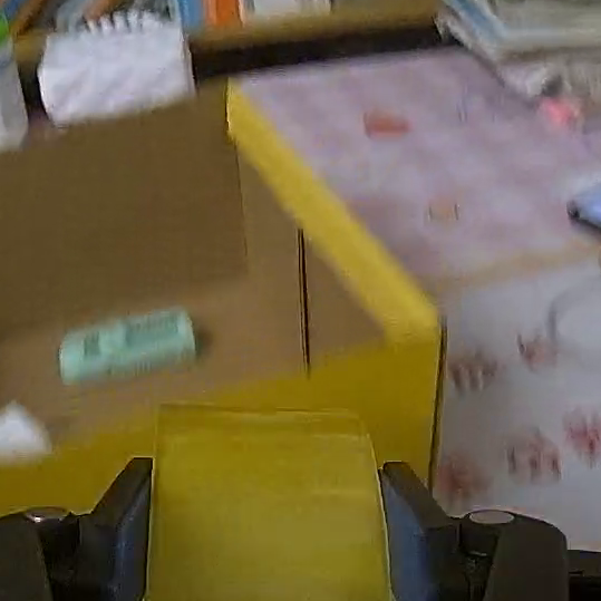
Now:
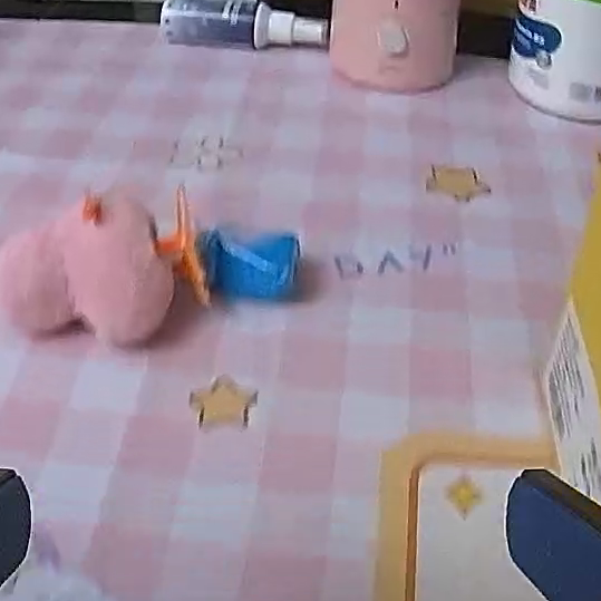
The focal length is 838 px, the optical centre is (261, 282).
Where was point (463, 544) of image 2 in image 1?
out of view
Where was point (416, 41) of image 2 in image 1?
out of view
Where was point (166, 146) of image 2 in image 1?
out of view
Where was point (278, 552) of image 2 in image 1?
out of view
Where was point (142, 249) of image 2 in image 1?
out of view
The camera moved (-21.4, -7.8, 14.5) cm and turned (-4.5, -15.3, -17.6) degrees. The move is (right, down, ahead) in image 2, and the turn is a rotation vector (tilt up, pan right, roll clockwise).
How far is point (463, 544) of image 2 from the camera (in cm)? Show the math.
Match in image 1: out of view, so can't triangulate
Depth: about 26.9 cm
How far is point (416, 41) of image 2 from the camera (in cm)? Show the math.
Match in image 1: out of view, so can't triangulate
Depth: about 50.4 cm
